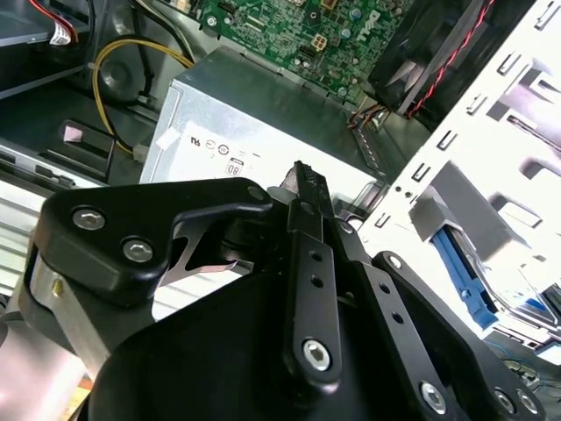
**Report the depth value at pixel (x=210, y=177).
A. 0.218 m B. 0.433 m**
A

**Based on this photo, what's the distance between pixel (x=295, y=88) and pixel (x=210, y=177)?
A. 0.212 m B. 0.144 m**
B

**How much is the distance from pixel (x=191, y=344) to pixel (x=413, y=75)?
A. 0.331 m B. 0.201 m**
B

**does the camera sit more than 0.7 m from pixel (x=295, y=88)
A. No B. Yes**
A

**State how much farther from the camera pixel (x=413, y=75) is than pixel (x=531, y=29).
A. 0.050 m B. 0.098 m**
A

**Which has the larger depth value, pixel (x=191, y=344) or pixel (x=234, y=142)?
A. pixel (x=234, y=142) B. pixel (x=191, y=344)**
A

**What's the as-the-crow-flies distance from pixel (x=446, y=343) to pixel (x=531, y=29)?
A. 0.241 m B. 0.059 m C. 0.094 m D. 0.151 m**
D

